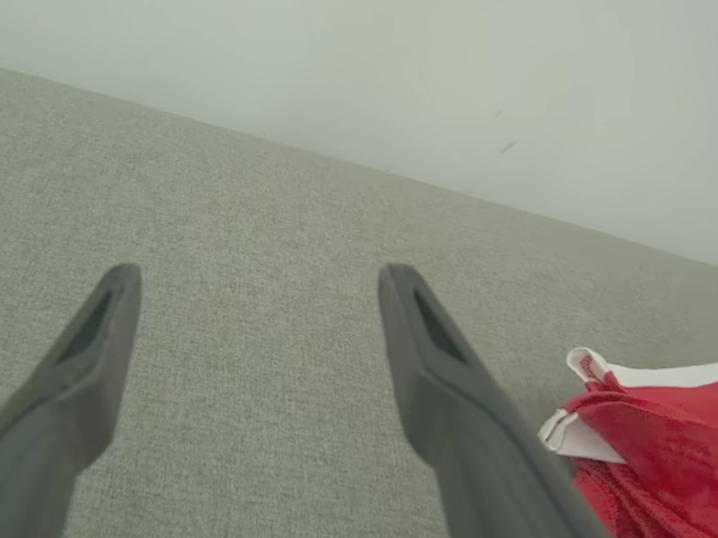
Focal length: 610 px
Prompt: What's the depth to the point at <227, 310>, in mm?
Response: about 293 mm

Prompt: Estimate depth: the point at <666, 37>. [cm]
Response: about 64.1 cm

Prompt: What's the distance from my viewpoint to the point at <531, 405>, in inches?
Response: about 13.1 in

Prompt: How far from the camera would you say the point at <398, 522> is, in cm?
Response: about 25.5 cm

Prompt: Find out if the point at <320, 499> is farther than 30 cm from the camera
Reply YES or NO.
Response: NO

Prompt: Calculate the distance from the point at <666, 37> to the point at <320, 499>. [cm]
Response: about 60.8 cm

